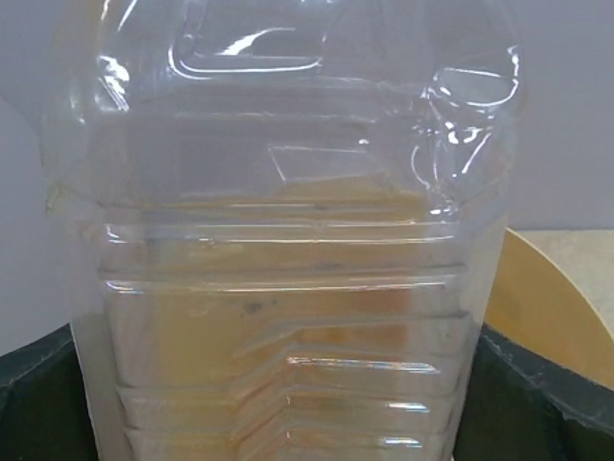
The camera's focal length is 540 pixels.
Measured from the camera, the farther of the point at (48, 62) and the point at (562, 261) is the point at (562, 261).
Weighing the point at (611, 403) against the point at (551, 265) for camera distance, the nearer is the point at (611, 403).
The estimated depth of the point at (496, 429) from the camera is 4.0 inches.
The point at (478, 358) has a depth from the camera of 4.3 inches.
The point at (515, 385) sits 3.6 inches from the camera.
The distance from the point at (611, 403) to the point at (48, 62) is 15.1 inches.
